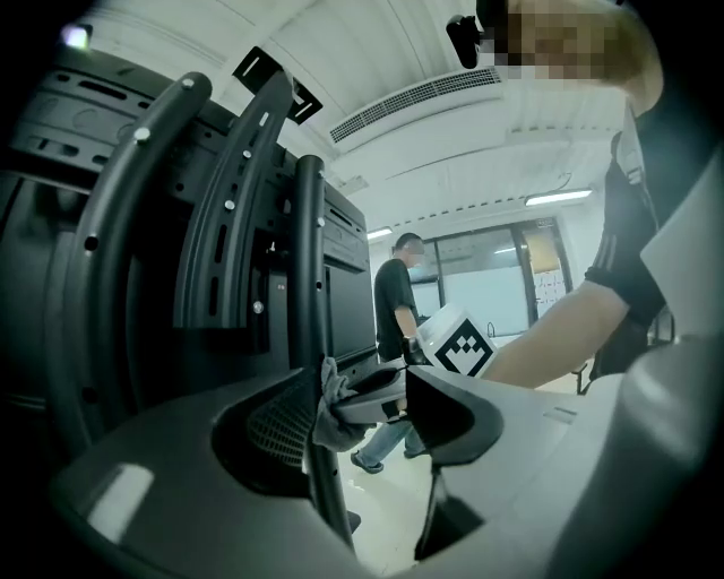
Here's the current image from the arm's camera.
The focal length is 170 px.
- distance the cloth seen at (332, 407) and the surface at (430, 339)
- 131 millimetres
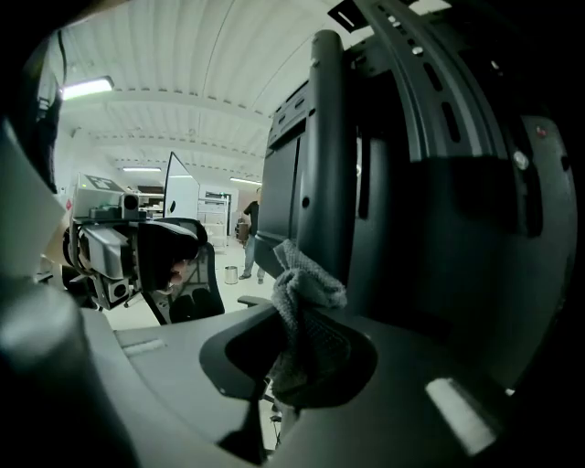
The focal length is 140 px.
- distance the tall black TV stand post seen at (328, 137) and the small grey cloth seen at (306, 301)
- 149 millimetres
